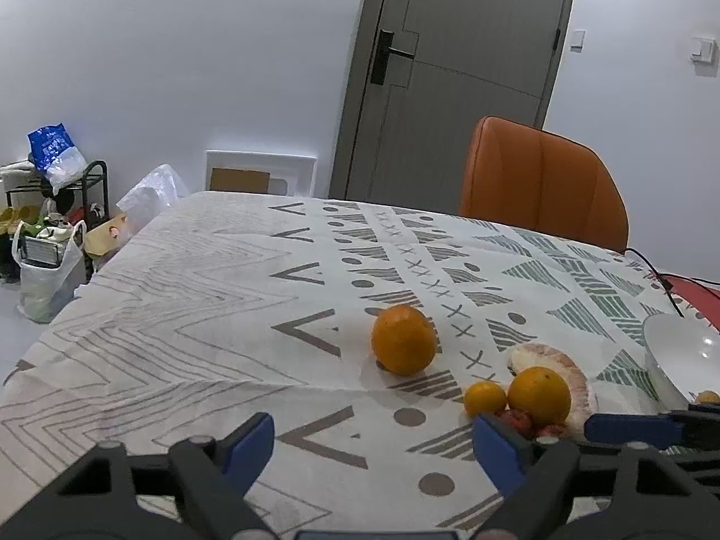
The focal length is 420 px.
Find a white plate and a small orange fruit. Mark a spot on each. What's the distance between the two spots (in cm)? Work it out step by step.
White plate: at (691, 360), depth ≈ 32.4 cm
Small orange fruit: at (402, 339), depth ≈ 24.0 cm
Gap in the image plane ≈ 29.9 cm
Depth gap = 32.4 - 24.0 = 8.4 cm
Distance = √(gap in the image plane² + depth gap²) = √(29.9² + 8.4²) = 31.1 cm
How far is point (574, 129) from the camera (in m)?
1.425
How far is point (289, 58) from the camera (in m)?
1.355
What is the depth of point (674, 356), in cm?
32.1
